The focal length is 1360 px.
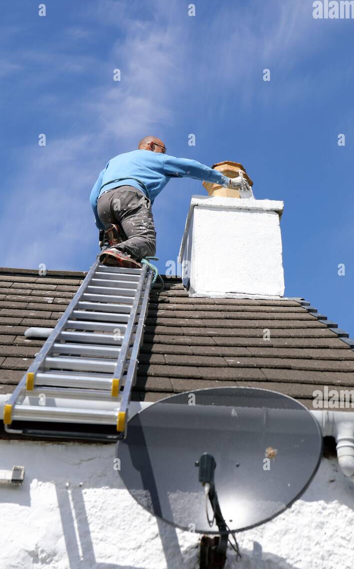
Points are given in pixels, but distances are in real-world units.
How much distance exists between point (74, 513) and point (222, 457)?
794mm

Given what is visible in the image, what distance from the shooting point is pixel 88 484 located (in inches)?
275

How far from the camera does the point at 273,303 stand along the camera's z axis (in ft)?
37.9

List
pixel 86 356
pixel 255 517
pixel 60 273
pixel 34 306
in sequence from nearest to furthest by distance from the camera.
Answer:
pixel 255 517 → pixel 86 356 → pixel 34 306 → pixel 60 273

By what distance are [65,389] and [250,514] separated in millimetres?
1167

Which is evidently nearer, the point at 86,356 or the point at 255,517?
the point at 255,517

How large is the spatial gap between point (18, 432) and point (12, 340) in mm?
2754

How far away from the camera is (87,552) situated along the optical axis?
6.59 m

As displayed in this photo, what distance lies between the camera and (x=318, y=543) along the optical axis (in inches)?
267

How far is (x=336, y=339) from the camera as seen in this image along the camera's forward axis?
9829 millimetres

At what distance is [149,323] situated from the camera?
32.7 feet

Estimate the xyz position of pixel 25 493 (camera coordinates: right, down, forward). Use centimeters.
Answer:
(-77, 106, 689)

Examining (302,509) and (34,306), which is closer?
(302,509)

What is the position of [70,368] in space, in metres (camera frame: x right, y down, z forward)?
(-0.57, 0.45, 7.27)

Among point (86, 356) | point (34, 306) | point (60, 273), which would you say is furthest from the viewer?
point (60, 273)

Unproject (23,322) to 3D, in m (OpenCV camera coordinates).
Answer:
(-1.09, 0.27, 9.69)

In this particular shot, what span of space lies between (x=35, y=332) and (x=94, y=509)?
85.2 inches

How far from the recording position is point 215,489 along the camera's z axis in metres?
6.26

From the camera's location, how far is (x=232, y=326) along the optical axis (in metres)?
10.1

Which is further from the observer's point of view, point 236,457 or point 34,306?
point 34,306

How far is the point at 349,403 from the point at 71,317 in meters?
2.13

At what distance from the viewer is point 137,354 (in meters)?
7.83

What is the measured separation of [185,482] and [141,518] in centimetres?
36
